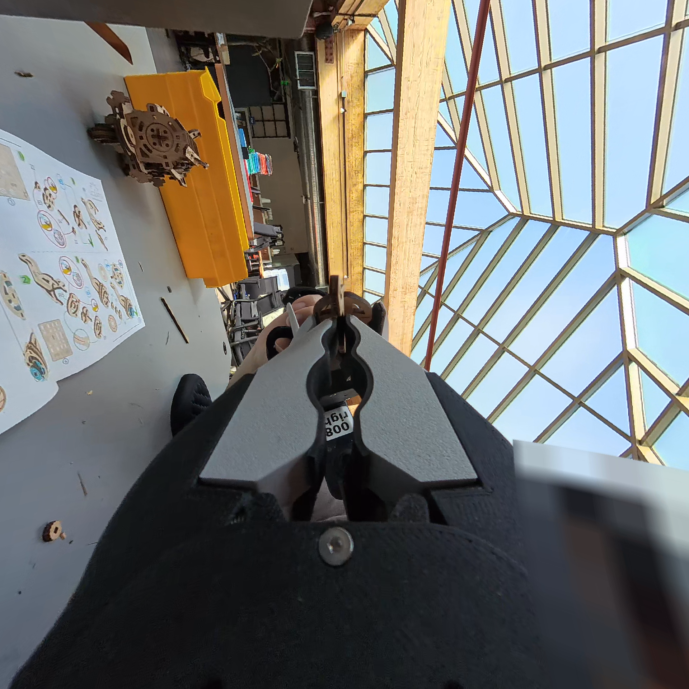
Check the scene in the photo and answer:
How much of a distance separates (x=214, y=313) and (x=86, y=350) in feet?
1.64

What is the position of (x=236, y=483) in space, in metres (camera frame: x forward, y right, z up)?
(0.064, -0.024, -0.031)

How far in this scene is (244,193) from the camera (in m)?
1.51

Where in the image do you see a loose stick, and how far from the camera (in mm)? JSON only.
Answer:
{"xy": [174, 319], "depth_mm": 402}

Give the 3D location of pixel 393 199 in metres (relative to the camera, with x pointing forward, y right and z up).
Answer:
(4.354, 0.743, 2.187)

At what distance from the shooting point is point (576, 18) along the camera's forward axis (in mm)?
3402

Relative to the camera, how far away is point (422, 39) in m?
3.47

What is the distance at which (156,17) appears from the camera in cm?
11.5

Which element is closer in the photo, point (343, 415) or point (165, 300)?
point (343, 415)

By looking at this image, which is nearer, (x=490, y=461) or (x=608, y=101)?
(x=490, y=461)

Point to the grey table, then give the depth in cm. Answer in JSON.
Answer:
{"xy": [112, 429], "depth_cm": 23.0}

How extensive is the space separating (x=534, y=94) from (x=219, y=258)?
610.5cm

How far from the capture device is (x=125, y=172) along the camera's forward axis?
1.061 feet

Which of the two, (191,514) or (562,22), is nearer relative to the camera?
(191,514)

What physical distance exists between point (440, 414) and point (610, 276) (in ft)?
19.62

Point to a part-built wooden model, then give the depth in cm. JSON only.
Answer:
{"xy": [149, 145], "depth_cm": 29.0}

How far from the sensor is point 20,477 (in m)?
0.15

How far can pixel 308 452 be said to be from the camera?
0.07 m

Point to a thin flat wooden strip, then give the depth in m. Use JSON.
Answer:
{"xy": [337, 294], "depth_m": 0.137}

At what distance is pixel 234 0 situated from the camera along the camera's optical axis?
0.353 ft

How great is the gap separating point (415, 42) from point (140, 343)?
4937 mm

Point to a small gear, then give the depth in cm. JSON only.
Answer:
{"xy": [52, 531], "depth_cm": 15.7}

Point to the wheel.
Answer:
[354, 307]
